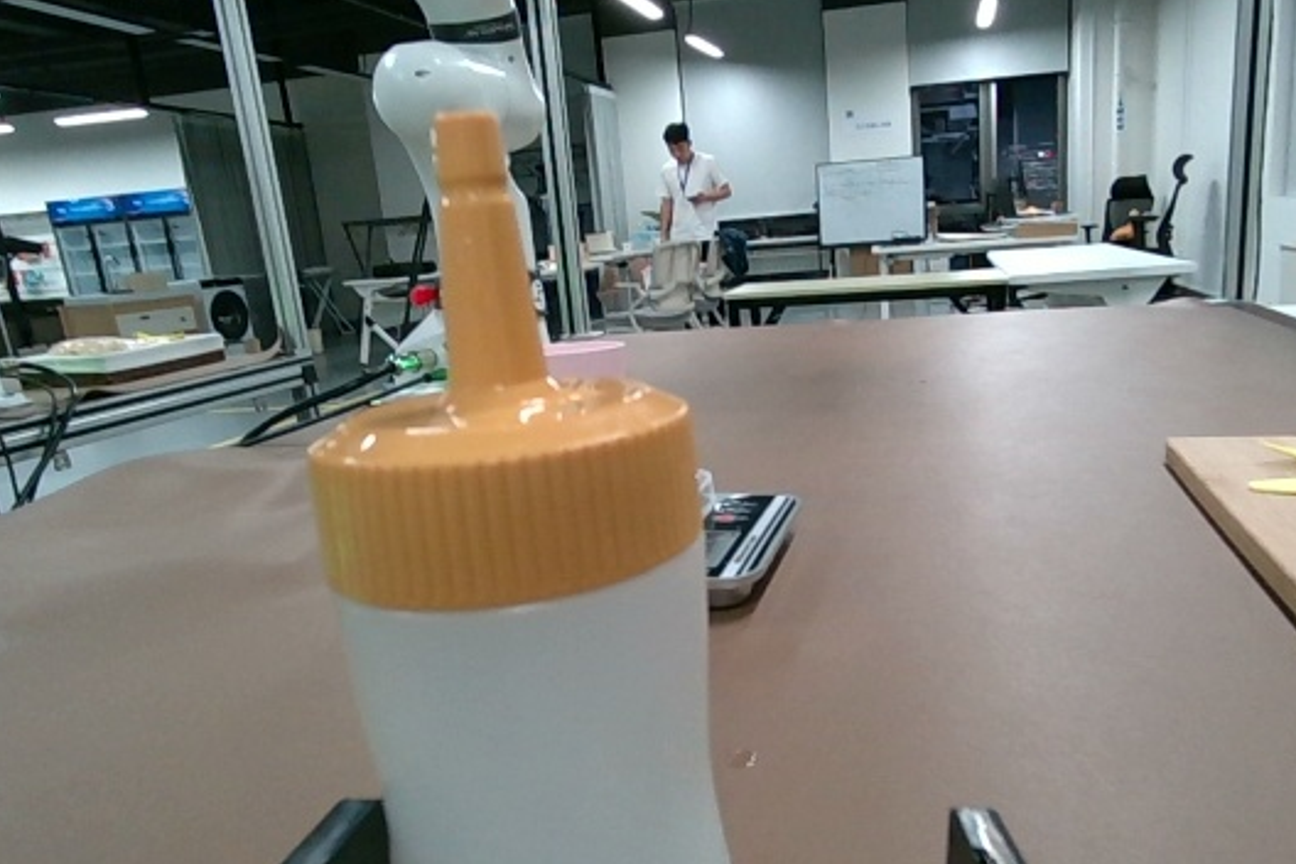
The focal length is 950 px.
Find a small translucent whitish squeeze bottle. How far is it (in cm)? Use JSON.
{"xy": [514, 519], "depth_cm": 12.3}
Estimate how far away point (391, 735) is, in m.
0.14
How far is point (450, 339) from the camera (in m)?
0.14
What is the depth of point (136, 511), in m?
0.73
